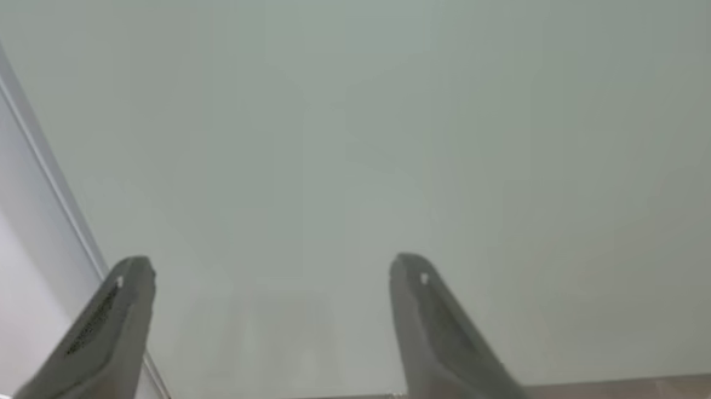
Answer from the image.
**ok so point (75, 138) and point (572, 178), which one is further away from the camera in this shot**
point (572, 178)

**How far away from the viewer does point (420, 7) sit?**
250 millimeters

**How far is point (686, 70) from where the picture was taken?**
285 millimeters

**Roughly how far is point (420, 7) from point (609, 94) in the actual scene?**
101 millimeters

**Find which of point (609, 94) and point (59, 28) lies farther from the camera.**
point (609, 94)

